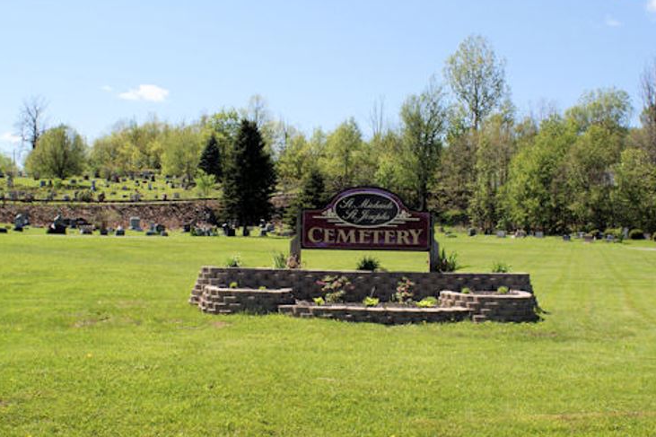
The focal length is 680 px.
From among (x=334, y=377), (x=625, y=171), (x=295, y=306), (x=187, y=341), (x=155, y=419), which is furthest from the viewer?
(x=625, y=171)

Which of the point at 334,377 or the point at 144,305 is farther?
the point at 144,305

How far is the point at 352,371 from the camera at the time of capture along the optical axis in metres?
9.95

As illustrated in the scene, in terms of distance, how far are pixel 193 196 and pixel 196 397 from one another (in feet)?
238

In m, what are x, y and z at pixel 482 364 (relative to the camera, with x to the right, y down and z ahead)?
(2.45, 2.32, 10.66)

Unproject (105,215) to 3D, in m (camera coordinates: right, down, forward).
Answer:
(-21.07, -0.22, 65.17)

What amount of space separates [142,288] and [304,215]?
4278 mm

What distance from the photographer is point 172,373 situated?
31.2ft

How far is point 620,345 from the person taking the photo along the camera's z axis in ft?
40.8

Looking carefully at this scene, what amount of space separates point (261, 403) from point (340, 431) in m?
1.20

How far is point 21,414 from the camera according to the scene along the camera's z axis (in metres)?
7.88

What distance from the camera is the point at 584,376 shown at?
1005 cm

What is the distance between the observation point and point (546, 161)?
71031 millimetres

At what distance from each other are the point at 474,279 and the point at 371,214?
9.14ft

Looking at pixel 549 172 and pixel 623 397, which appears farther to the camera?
pixel 549 172

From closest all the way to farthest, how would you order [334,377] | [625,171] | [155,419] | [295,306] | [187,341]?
1. [155,419]
2. [334,377]
3. [187,341]
4. [295,306]
5. [625,171]

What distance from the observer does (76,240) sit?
3317cm

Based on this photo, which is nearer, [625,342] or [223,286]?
[625,342]

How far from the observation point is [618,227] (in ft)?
219

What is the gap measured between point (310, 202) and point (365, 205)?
41282 millimetres

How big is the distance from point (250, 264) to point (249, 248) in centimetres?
1148

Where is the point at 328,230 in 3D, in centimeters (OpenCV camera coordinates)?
(0, 28, 1602)

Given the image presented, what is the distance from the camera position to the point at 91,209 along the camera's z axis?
65921 mm
